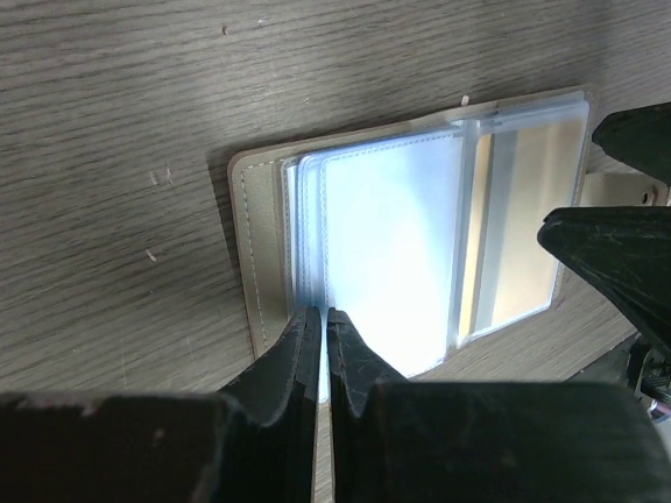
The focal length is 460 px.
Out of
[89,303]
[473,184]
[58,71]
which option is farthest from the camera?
[473,184]

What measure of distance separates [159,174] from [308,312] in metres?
0.056

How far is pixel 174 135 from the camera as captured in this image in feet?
0.374

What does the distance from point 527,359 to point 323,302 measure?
155 millimetres

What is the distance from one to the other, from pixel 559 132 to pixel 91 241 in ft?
0.564

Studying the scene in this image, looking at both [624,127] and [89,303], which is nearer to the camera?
[89,303]

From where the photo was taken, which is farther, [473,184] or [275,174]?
[473,184]

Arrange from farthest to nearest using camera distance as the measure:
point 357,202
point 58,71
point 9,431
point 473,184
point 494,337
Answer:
point 494,337 > point 473,184 > point 357,202 > point 58,71 > point 9,431

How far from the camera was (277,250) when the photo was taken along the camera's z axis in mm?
139

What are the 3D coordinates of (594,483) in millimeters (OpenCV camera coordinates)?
(17, 15, 30)

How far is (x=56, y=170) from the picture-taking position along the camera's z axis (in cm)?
10.4

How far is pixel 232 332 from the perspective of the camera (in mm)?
145

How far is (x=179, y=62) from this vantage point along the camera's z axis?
0.109 m

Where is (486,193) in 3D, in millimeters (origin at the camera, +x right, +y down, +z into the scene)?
(56, -21, 171)

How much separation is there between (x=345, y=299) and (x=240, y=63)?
3.14 inches

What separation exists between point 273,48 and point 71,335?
0.303ft

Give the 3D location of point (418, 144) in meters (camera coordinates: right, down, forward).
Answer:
(0.027, -0.034, 0.147)

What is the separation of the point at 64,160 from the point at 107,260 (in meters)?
0.027

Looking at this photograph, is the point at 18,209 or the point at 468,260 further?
the point at 468,260

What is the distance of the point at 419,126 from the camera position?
5.95 inches

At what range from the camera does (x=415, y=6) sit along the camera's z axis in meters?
0.135

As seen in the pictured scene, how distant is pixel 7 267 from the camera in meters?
0.106

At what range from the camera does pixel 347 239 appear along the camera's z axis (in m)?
0.147
